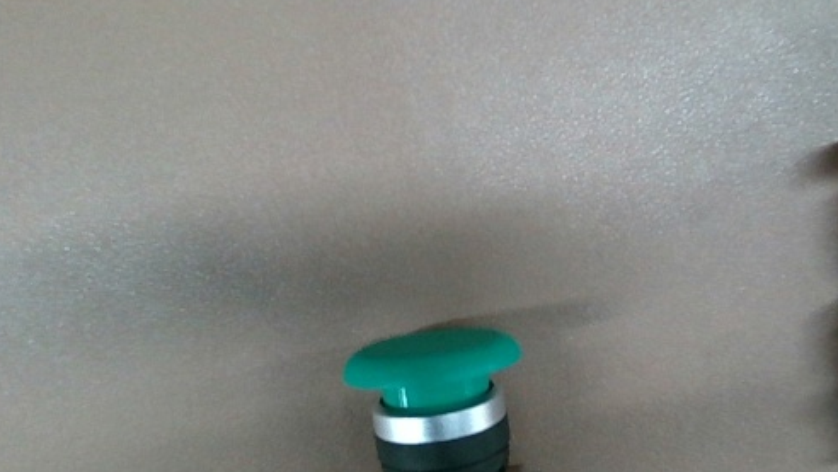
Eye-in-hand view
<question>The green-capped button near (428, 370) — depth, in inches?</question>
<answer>5.3 inches</answer>
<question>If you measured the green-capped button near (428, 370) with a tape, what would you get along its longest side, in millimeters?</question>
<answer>36 millimeters</answer>
